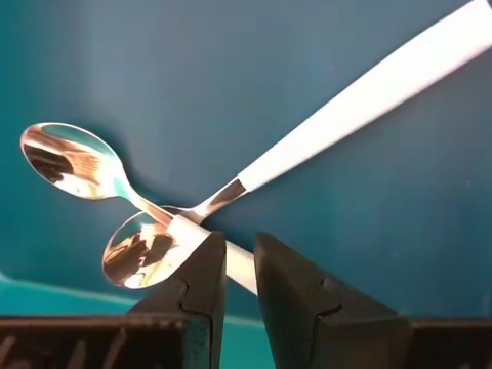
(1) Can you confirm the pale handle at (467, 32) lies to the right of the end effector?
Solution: Yes
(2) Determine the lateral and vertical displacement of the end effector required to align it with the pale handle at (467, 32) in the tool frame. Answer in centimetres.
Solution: Right: 6.3cm; up: 6.5cm
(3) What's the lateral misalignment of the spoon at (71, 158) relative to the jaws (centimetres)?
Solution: Left: 6.6cm
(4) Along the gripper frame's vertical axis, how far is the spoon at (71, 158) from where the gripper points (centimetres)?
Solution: Up: 2.1cm
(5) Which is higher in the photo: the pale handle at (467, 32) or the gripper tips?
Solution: The pale handle at (467, 32)
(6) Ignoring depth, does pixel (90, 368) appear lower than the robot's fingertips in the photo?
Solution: Yes
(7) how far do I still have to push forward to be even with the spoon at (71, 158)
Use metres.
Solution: 0.033m
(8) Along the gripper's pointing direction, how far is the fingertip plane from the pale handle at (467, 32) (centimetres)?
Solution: 0.7cm
